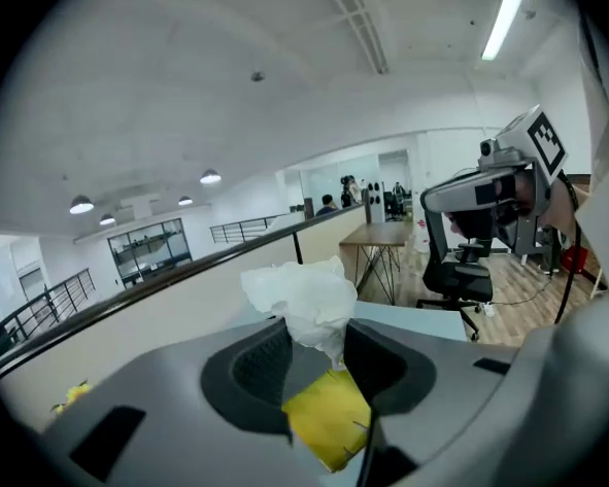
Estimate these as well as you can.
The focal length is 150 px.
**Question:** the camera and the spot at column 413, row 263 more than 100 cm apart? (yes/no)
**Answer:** Yes

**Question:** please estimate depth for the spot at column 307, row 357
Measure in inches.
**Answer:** 14.0 in

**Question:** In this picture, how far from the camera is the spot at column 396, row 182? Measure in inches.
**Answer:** 203.7 in

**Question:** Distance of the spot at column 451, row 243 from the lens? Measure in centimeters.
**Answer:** 218.5 cm

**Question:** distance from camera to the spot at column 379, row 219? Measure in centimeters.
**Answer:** 455.1 cm

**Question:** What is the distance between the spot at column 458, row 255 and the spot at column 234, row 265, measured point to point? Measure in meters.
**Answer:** 3.202 m

